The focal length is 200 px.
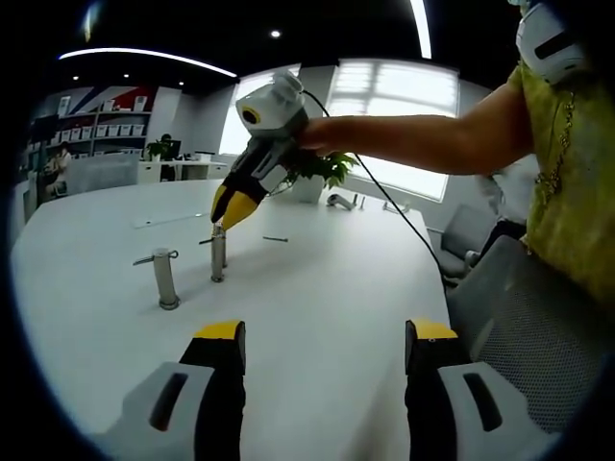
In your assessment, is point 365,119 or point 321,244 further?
point 321,244

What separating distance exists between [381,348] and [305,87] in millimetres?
3278

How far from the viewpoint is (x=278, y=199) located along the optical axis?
83.5 cm

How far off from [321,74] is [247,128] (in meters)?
3.050

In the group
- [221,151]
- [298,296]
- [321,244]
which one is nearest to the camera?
[298,296]

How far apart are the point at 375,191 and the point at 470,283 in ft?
7.139

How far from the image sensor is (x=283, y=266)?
12.44 inches

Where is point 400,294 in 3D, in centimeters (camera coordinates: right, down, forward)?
(12.4, 9.7, 30.0)

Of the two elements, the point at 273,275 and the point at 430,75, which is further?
the point at 430,75

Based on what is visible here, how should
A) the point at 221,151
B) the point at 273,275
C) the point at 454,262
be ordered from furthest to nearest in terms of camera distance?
the point at 221,151 > the point at 454,262 > the point at 273,275

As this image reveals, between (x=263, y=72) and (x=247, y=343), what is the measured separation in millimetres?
4295

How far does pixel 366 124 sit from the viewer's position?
23.2 centimetres

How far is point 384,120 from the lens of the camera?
22.7cm

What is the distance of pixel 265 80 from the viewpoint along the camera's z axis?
286.0cm

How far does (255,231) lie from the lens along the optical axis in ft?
1.404

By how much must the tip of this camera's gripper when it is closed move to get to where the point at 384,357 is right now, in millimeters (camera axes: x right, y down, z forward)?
(60, 68, 57)

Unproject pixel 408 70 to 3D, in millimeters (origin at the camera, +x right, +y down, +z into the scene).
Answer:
(1115, -2119, 1813)

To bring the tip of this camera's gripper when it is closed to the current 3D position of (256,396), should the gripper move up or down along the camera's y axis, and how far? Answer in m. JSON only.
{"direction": "down", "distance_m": 0.064}

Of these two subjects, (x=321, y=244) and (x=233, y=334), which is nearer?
(x=233, y=334)

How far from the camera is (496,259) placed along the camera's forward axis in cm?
24.2

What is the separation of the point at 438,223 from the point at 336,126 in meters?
2.235

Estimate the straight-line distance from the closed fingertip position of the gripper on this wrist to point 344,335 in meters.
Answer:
0.099

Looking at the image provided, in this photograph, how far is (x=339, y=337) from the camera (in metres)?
0.194

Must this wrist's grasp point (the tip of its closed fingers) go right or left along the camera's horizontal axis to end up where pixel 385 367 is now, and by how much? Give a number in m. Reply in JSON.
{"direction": "right", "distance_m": 0.058}

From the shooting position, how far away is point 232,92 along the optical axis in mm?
3227

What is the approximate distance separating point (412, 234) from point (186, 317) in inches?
30.39

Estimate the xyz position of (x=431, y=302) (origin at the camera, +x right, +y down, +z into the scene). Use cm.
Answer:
(18.2, 11.4, 29.1)
